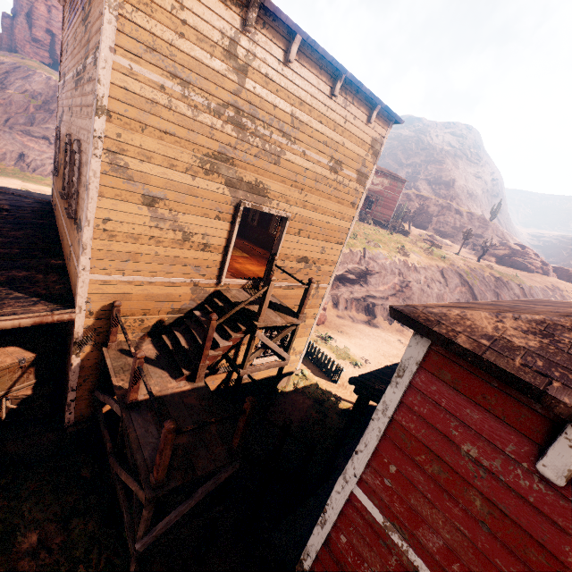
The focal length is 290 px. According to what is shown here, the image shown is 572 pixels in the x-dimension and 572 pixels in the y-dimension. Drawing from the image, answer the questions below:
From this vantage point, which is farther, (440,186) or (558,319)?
(440,186)

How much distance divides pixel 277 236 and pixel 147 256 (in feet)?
12.2

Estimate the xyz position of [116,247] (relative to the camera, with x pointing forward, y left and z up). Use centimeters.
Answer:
(603, 357, 82)

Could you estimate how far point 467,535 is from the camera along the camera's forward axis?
242 centimetres

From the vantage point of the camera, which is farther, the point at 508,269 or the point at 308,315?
the point at 508,269

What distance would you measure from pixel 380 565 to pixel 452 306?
112 inches

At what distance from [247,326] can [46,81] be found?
194ft

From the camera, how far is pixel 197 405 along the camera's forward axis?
5.80 m

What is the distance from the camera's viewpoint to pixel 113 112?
5074 mm

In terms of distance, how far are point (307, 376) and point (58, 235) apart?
451 inches

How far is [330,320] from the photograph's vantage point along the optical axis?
21.7 m

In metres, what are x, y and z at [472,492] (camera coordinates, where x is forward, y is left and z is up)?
(2.42, -1.58, -1.74)

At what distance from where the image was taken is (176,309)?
297 inches

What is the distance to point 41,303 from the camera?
6004 mm

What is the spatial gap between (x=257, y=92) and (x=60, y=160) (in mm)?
8319

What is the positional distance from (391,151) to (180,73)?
76.8 metres

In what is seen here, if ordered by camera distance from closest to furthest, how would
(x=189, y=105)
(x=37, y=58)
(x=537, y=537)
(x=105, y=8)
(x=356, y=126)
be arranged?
(x=537, y=537), (x=105, y=8), (x=189, y=105), (x=356, y=126), (x=37, y=58)

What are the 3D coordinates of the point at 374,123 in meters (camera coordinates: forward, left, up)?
(9.02, -2.78, 5.11)

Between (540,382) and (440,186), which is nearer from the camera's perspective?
(540,382)

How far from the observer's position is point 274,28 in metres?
6.08

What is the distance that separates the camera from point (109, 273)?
20.2ft

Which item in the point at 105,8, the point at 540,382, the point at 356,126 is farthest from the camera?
the point at 356,126

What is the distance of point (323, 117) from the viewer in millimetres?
7777
